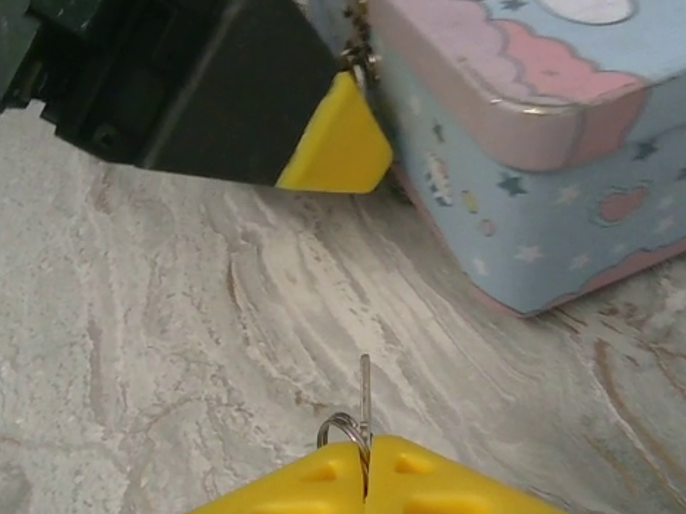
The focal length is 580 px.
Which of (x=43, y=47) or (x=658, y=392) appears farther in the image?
(x=658, y=392)

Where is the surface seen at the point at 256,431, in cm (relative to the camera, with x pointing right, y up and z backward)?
(-2.7, -5.4, -18.0)

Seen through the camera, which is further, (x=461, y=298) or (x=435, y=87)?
(x=461, y=298)

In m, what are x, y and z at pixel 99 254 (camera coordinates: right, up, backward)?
(-0.104, 0.001, -0.247)

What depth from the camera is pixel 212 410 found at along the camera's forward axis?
0.188m

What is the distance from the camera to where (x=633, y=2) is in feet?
0.406

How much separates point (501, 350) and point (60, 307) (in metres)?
0.173

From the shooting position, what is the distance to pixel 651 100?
11.1cm

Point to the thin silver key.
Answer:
(365,401)

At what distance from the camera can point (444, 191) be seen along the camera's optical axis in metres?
0.161

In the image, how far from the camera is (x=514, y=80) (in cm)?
11.4

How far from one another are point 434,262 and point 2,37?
13.9 cm

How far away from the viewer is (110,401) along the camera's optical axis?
0.201 m

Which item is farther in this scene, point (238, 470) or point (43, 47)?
point (238, 470)

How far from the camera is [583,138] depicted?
112 mm

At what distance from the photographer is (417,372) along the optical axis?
0.178 meters

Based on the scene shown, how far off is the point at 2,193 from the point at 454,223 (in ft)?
0.799

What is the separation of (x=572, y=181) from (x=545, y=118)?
0.072ft
